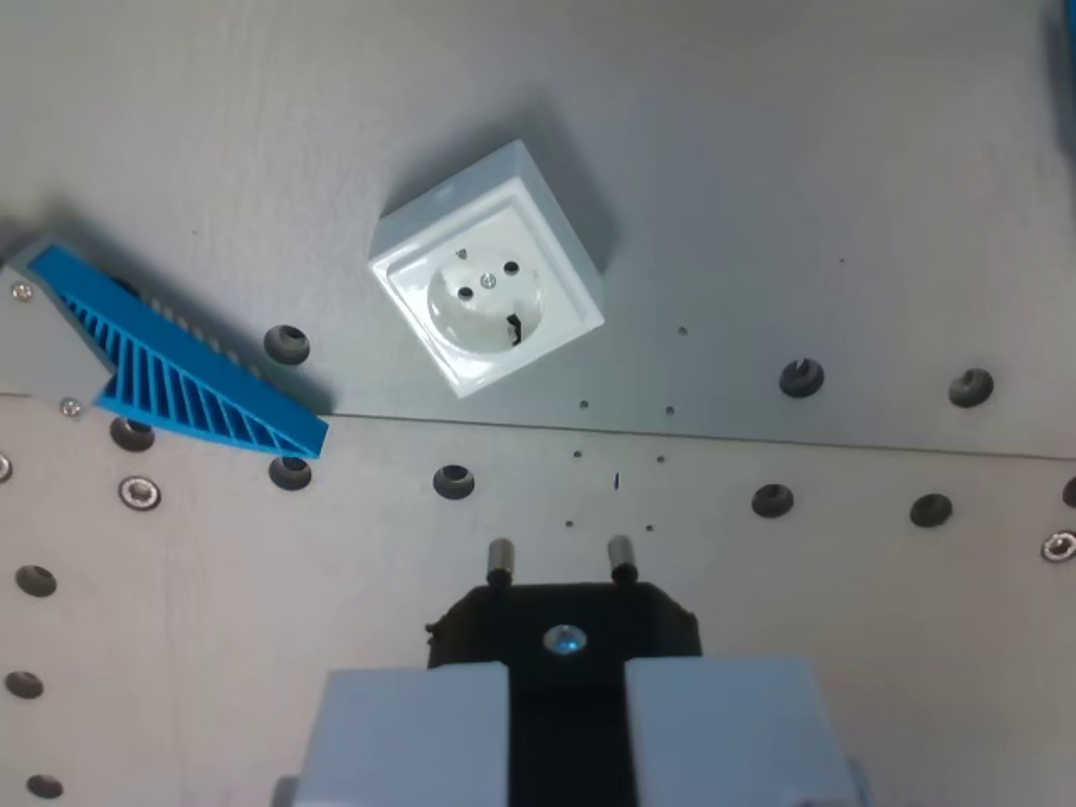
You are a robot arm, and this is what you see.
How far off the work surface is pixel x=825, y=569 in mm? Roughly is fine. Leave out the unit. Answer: 0
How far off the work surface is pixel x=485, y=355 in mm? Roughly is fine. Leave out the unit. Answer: 50
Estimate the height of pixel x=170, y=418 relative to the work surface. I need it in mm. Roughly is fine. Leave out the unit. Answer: 36
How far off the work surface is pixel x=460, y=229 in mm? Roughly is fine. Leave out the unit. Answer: 48
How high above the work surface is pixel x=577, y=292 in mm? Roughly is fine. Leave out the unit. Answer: 49
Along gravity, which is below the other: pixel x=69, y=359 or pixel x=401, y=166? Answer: pixel x=401, y=166
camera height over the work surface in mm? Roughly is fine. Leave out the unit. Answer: 375
